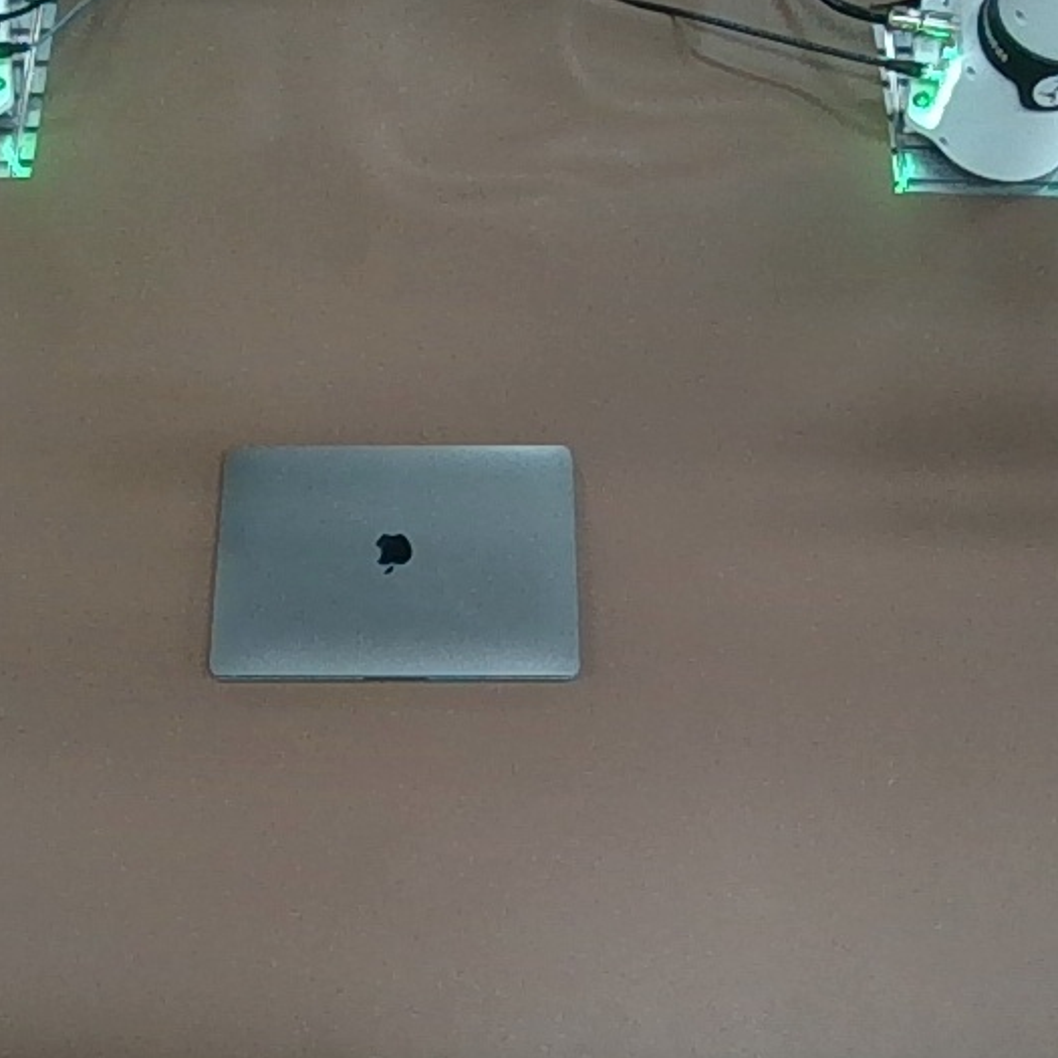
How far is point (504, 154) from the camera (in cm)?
124.5
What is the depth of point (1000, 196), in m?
1.245
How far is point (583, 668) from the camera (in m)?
1.088
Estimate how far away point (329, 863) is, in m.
1.041
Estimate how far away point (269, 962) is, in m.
1.021
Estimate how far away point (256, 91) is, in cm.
127.4
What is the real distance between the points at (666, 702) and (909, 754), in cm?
20.2
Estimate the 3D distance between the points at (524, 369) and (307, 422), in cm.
20.2
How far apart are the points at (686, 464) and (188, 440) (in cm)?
44.0
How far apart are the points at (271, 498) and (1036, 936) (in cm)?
71.1
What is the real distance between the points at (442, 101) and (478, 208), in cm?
12.7
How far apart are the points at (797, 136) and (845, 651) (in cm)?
51.8
